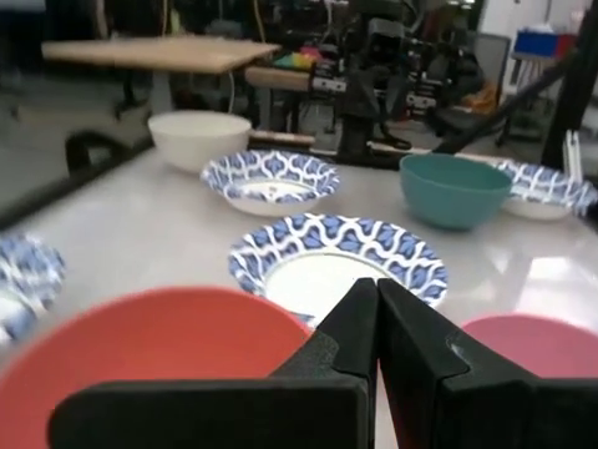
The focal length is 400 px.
- Which of the red bowl @ column 123, row 343 and the surface at column 485, row 261 is at the front, depth-wise?
- the red bowl @ column 123, row 343
- Would you say the surface at column 493, row 71 is behind the surface at column 460, row 198, depth-wise, from the camera's view?
- yes
- Say the depth of the surface at column 481, row 81. Don't use digits.
- one hundred seventy-three centimetres
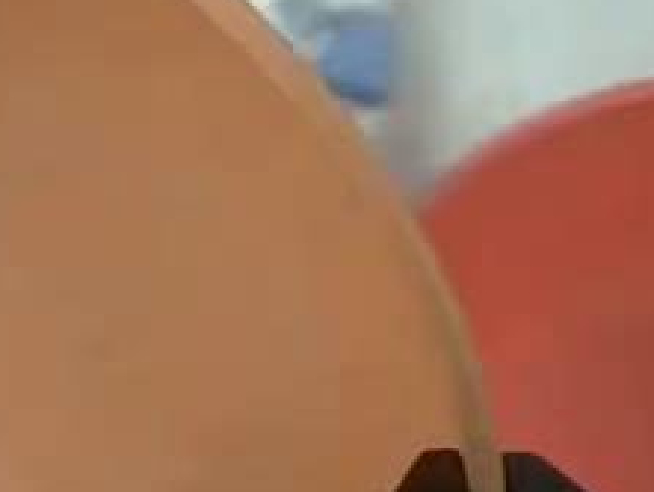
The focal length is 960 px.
- Which of the surface at column 247, row 380 and the surface at column 463, row 72 is at the front, depth-wise?
- the surface at column 247, row 380
- Would you say the surface at column 599, row 25 is behind the surface at column 463, row 191, depth-wise, from the camera's view?
- yes
- Say the depth of the surface at column 483, row 176. Don't use digits.
- nineteen centimetres
